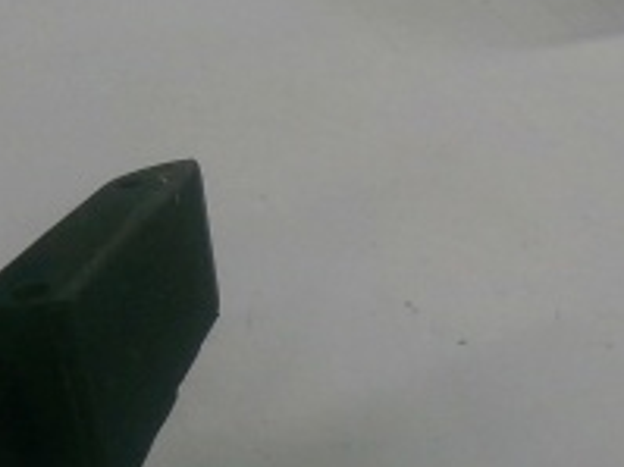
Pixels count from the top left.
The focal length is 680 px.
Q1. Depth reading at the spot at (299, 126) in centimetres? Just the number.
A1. 22.9

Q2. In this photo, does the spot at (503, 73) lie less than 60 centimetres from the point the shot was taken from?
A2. Yep.

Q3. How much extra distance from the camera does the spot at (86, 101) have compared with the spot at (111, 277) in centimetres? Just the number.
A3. 15.0

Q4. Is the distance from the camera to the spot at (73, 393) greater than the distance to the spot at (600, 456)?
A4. Nope.

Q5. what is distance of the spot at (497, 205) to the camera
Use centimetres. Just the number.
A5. 21.2

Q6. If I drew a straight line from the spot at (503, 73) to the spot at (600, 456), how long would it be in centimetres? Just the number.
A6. 15.8

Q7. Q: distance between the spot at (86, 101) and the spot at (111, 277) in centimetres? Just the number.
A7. 16.3

